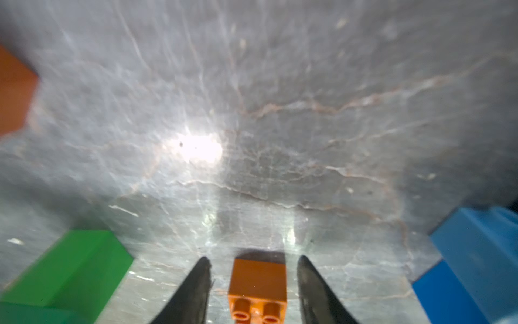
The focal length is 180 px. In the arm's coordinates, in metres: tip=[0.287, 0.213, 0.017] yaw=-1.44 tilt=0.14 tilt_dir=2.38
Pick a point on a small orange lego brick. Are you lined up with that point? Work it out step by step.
Small orange lego brick: pixel (258, 280)
Going straight down, the gripper lands at: (256, 247)
Error right in the image ≈ 0.001 m
Error up in the image ≈ -0.013 m
Image right, in the arm's axes = (cos(yaw), sin(yaw)) = (cos(-1.44), sin(-1.44)) = (0.130, -0.991)
Image up, in the arm's axes = (-sin(yaw), cos(yaw)) = (0.991, 0.130)
Move = error right · image right + error up · image up = 0.001 · (0.130, -0.991) + (-0.013) · (0.991, 0.130) = (-0.013, -0.003) m
New position = tip + move = (0.287, 0.213) + (-0.013, -0.003) = (0.274, 0.210) m
Length of the move = √((-0.013)² + (-0.003)²) = 0.013 m
Lined up (within 0.02 m)? 0.013 < 0.02, so yes
